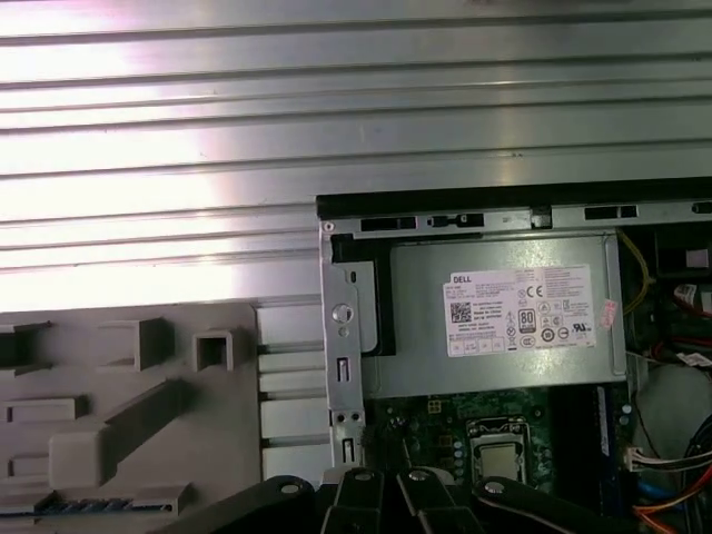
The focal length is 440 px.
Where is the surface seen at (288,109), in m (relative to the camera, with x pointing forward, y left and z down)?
(0.384, 0.057, -0.143)

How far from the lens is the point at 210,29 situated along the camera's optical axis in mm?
385

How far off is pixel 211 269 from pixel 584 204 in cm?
28.6

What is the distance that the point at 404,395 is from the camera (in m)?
0.223

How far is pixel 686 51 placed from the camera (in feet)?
1.301

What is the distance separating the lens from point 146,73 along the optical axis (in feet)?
1.251

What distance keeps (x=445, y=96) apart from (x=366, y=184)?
0.107 m

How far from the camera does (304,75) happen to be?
1.266 feet

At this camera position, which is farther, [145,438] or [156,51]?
[156,51]

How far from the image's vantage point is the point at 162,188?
1.236ft

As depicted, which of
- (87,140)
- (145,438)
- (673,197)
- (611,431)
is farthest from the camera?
(87,140)

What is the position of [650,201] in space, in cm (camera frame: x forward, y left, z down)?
(21.9, -14.9, -3.6)

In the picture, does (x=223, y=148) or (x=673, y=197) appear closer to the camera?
(x=673, y=197)

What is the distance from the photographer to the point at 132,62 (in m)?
0.381

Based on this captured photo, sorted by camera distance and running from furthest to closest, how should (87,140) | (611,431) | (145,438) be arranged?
(87,140) > (611,431) > (145,438)

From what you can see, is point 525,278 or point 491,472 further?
point 491,472

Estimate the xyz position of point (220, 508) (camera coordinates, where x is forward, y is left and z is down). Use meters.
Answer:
(0.100, 0.030, 0.054)

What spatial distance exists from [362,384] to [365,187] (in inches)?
8.49

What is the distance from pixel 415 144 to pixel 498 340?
0.221 m

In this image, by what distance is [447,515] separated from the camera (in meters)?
0.095

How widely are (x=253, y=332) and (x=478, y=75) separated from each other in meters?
0.301

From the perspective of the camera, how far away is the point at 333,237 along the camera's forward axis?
214 mm

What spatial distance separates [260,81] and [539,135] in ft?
0.824
